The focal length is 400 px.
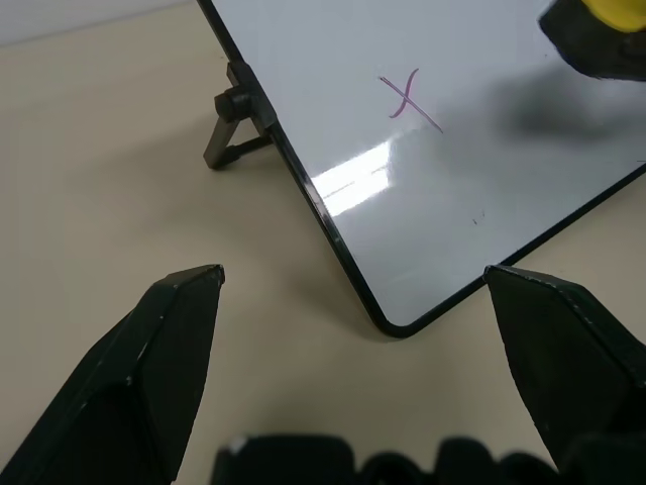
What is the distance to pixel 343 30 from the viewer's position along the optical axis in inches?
7.78

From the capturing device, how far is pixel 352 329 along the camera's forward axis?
190mm

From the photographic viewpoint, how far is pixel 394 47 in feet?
0.670

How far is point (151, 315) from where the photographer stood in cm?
6.8

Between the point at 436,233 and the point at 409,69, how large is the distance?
87 mm

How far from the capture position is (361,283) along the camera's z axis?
0.177m

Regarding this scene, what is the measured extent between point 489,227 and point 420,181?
0.141ft

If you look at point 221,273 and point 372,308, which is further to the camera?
point 372,308

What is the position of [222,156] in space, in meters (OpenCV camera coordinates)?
(-0.063, -0.055, 0.249)

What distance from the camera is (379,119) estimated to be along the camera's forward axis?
194 mm

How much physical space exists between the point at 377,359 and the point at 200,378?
0.109 meters

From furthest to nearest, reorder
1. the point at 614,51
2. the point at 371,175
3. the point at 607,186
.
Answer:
the point at 607,186 > the point at 371,175 > the point at 614,51

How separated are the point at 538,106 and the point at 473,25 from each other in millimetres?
59

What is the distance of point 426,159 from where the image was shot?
197 mm

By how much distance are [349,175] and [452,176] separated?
55 millimetres

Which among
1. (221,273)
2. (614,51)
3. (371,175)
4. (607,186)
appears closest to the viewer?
(221,273)

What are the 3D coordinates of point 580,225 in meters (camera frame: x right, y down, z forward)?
(0.146, -0.011, 0.224)

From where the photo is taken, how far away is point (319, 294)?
20.3 cm

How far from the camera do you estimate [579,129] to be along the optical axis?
0.230 meters

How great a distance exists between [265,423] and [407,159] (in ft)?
0.440

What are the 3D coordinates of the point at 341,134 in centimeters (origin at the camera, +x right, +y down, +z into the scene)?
(0.8, -5.1, 18.7)

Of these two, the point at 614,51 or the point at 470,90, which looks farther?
the point at 470,90

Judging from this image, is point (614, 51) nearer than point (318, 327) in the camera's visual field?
Yes
